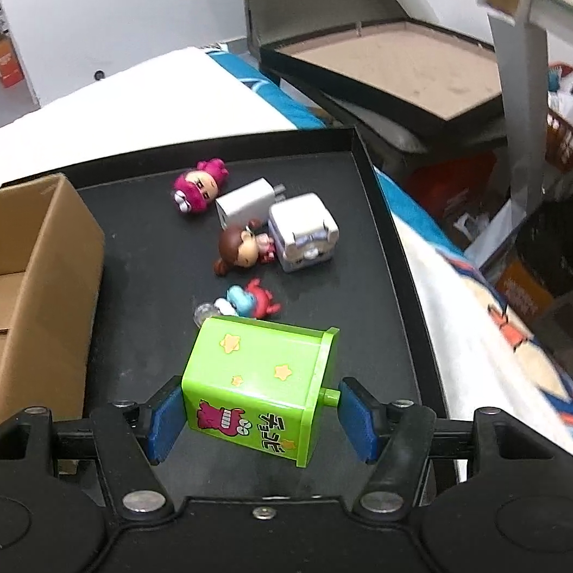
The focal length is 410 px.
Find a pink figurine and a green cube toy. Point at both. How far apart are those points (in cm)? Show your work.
Pink figurine: pixel (196, 187), depth: about 35.2 cm
Green cube toy: pixel (257, 381), depth: about 12.5 cm
Difference in the image plane: about 13.2 cm
Depth difference = 35.2 - 12.5 = 22.7 cm
Straight-line distance = sqrt(difference in the image plane^2 + depth difference^2) = sqrt(13.2^2 + 22.7^2) = 26.3 cm
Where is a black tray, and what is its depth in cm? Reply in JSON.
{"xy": [160, 253], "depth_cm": 35.3}
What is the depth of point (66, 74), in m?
1.298
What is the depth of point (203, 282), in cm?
33.1
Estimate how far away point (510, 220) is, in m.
0.581
